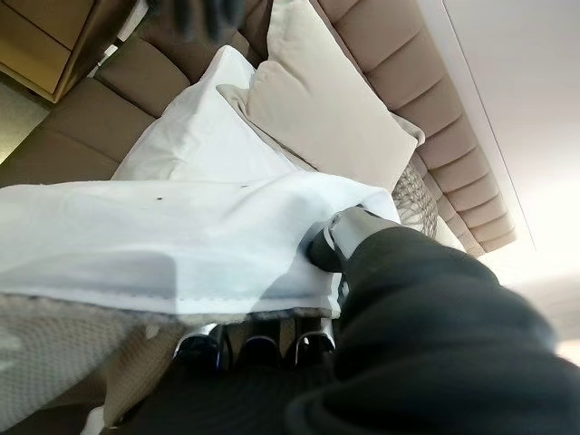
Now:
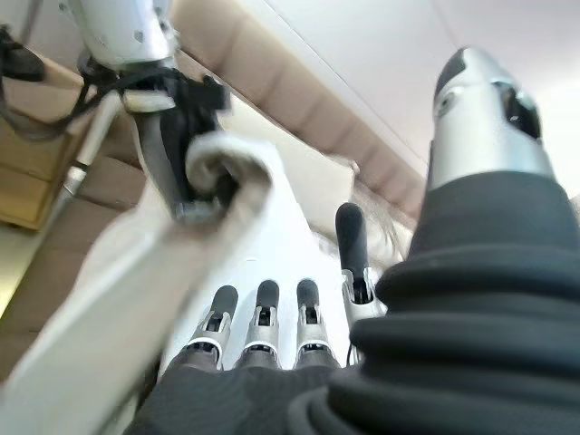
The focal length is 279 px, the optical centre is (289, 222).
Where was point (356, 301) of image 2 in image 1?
on the gripper
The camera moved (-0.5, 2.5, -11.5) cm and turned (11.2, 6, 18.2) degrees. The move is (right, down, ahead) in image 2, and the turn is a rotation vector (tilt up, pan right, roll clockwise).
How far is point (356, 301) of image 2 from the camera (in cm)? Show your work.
In image 1: it moves with the camera, so can't triangulate
Estimated depth ≈ 10.6 cm
